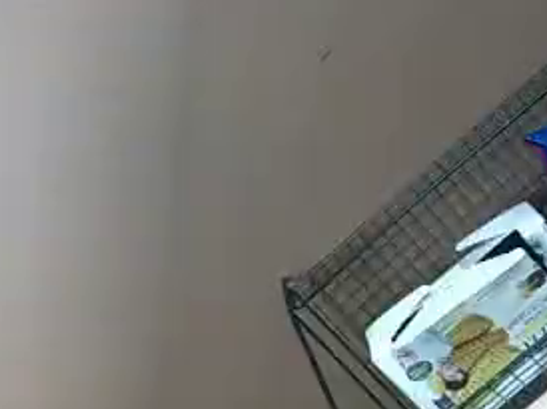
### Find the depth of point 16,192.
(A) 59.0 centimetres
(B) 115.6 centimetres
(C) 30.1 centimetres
A

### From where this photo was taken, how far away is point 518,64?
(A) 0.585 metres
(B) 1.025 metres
A

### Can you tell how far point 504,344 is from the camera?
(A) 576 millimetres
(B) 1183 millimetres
A

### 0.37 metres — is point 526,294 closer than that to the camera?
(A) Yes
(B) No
B

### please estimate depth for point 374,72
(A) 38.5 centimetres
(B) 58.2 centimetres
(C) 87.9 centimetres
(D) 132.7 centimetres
B

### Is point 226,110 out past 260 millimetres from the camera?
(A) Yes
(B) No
A

